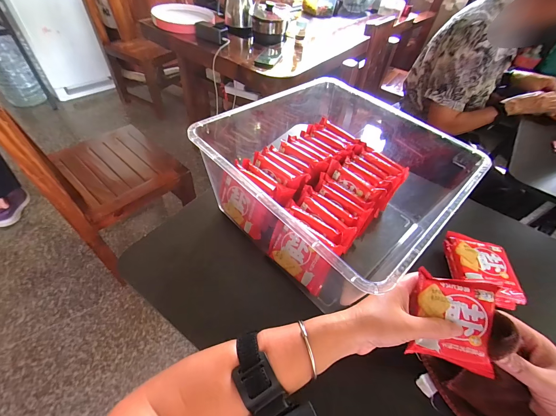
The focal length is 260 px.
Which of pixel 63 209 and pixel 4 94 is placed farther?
pixel 4 94

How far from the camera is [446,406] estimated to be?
28.3 centimetres

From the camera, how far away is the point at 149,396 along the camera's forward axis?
227mm

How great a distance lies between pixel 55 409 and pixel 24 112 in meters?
2.23

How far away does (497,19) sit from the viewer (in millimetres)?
751

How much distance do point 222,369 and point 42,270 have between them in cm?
132.4

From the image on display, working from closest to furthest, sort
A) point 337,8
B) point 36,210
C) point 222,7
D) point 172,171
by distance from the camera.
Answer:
point 172,171
point 222,7
point 36,210
point 337,8

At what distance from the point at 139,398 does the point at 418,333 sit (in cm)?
26.1

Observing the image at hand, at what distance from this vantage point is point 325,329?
0.26m

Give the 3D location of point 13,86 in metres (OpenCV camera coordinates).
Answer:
(-1.937, -0.895, 1.906)

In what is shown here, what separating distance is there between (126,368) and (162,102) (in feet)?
5.91

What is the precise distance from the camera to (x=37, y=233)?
4.107 feet

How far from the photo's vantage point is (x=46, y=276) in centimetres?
111.7

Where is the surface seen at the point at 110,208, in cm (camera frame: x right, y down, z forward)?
(-55.3, 0.2, 85.8)

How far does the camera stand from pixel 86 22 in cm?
192.7

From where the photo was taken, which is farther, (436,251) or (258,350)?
(436,251)

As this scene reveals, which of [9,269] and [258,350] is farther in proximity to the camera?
[9,269]

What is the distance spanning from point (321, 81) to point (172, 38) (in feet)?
3.58

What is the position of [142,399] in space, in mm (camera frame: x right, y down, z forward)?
(-117, 166, 225)

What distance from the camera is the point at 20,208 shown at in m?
1.32

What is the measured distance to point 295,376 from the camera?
0.25m

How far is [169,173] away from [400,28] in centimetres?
210.3

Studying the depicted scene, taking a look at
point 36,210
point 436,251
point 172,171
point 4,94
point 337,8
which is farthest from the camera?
point 4,94
